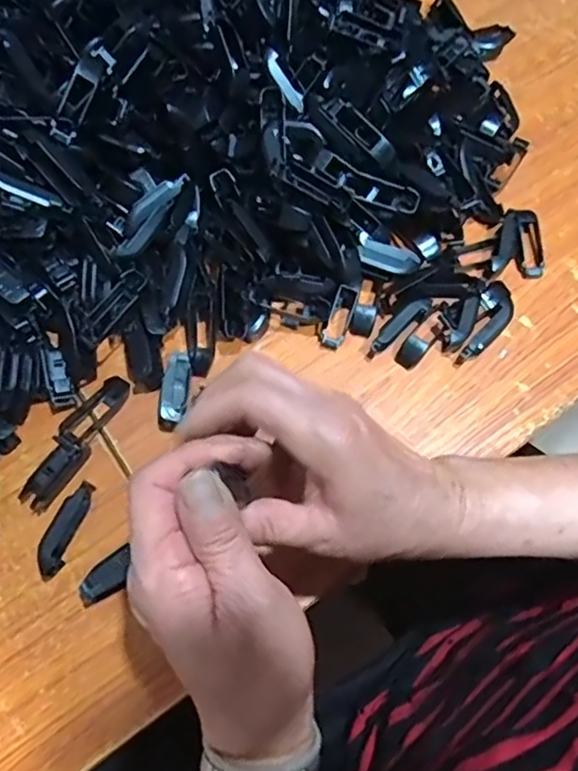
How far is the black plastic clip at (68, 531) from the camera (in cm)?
35.6
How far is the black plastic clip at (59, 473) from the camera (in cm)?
36.8
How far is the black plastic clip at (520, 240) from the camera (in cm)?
42.8
